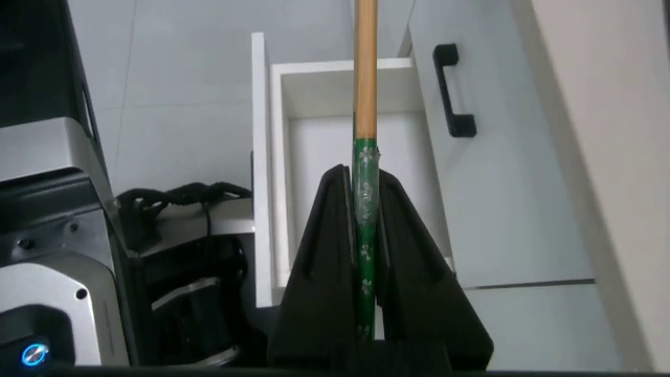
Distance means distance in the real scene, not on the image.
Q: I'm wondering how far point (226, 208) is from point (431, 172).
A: 454mm.
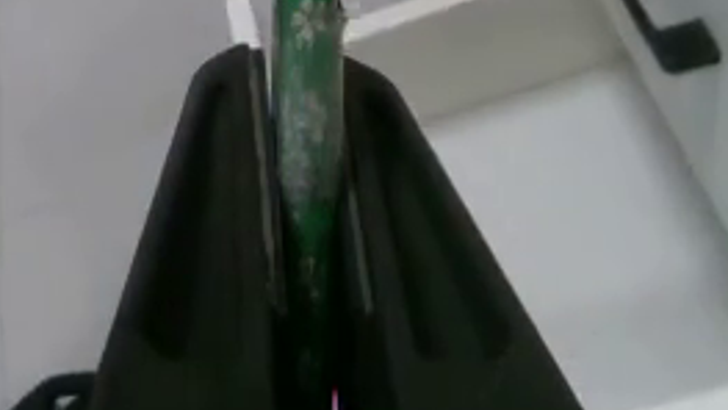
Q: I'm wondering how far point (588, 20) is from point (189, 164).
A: 611mm.
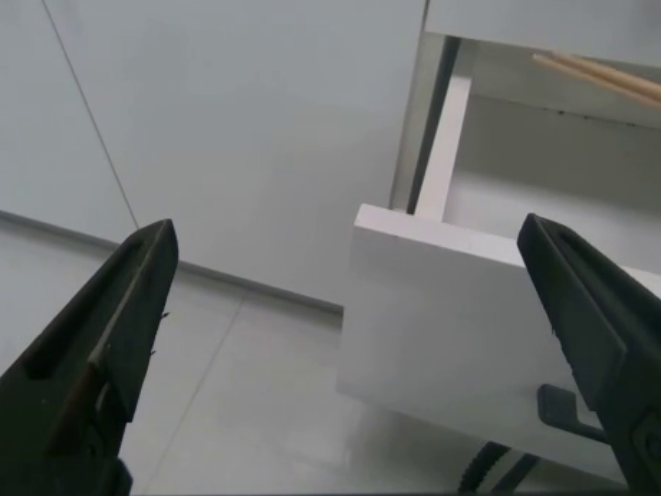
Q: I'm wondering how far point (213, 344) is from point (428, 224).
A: 625mm.
